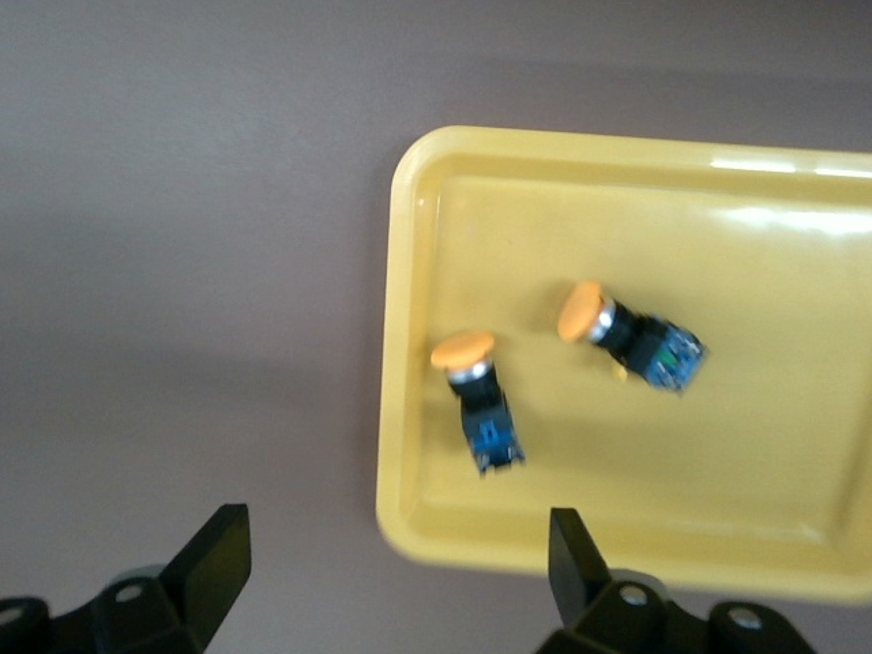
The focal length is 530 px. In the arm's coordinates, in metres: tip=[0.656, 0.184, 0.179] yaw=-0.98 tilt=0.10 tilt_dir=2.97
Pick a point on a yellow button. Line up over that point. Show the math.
Yellow button: at (468, 348)
Going straight down, the gripper lands at: (438, 370)
Error right in the picture ≈ 0.019 m
Error up in the picture ≈ 0.020 m
Picture right, in the arm's axes = (cos(yaw), sin(yaw)) = (cos(-0.98), sin(-0.98)) = (0.557, -0.830)
Picture up, in the arm's axes = (-sin(yaw), cos(yaw)) = (0.830, 0.557)
Move = error right × picture right + error up × picture up = 0.019 × (0.557, -0.830) + 0.020 × (0.830, 0.557) = (0.027, -0.005) m
Goal = tip + move = (0.656, 0.184) + (0.027, -0.005) = (0.683, 0.179) m
Distance to move = √(0.027² + (-0.005)²) = 0.027 m
Lined up before moving (within 0.02 m)? 0.027 ≥ 0.02, so no
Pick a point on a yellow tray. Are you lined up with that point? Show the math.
Yellow tray: at (730, 484)
Going straight down, the gripper lands at: (438, 370)
Error right in the picture ≈ 0.193 m
Error up in the picture ≈ -0.079 m
Picture right, in the arm's axes = (cos(yaw), sin(yaw)) = (cos(-0.98), sin(-0.98)) = (0.557, -0.830)
Picture up, in the arm's axes = (-sin(yaw), cos(yaw)) = (0.830, 0.557)
Move = error right × picture right + error up × picture up = 0.193 × (0.557, -0.830) + (-0.079) × (0.830, 0.557) = (0.042, -0.204) m
Goal = tip + move = (0.656, 0.184) + (0.042, -0.204) = (0.698, -0.020) m
Distance to move = √(0.042² + (-0.204)²) = 0.208 m
Lined up (within 0.02 m)? 0.208 ≥ 0.02, so no
